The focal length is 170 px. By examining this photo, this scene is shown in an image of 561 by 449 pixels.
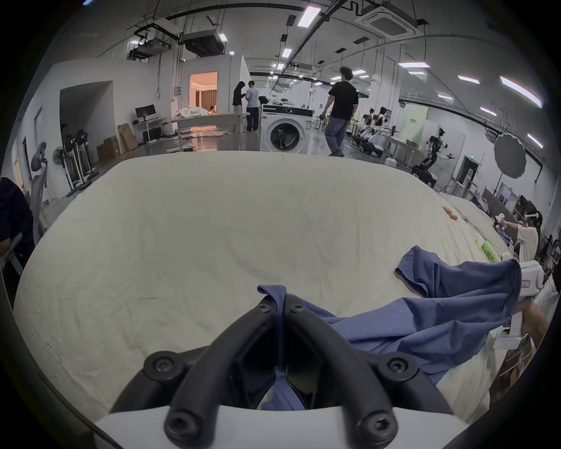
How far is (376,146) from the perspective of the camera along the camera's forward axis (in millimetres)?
3956

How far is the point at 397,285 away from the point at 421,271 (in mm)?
83

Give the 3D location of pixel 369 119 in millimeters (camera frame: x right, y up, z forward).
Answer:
(3031, 3624, 4419)

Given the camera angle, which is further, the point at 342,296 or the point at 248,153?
the point at 248,153

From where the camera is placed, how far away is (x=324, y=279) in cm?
24.8

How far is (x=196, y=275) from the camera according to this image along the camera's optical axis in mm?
225

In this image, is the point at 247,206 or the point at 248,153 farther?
the point at 248,153

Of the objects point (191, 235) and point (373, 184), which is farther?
point (373, 184)

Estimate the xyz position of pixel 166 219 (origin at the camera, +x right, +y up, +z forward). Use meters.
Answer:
(-0.255, 0.013, 0.314)

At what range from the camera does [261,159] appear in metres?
0.682

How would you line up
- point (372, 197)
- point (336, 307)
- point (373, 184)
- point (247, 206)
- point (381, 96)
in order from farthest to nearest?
point (381, 96)
point (373, 184)
point (372, 197)
point (247, 206)
point (336, 307)

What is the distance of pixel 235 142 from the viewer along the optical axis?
11.814 ft

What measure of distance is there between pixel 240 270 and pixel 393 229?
0.385 m

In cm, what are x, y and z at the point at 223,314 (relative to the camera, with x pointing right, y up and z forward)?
(-7.5, -11.6, 18.7)

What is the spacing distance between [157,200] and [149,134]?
19.002ft

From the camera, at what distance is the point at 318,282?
0.797ft

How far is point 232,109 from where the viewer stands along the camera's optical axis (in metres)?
5.136

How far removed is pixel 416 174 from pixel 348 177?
4.017 meters

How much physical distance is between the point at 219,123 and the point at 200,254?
1.817 m

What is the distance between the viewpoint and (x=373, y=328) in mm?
135

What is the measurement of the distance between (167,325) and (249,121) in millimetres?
5571

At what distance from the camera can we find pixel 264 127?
1665mm

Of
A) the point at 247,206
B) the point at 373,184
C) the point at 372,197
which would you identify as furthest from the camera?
the point at 373,184
